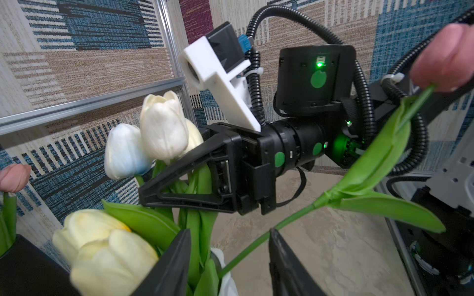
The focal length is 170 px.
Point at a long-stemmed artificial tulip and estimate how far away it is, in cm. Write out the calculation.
Position in the image: (127, 160)
Opposite edges: (119, 124), (131, 175)
Span in pixels = √((131 − 119)² + (175 − 124)²) = 52 px
Real span ≈ 3.8 cm
Distance = focal length × real span ÷ span in pixels = 170 × 3.8 ÷ 52 = 12.4 cm
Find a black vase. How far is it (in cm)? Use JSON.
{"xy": [32, 274], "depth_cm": 27.6}
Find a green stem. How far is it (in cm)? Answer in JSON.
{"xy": [139, 177], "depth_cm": 13.7}
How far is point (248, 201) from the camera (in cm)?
14.2
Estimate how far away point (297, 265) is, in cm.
6.9
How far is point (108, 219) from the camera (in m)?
0.111
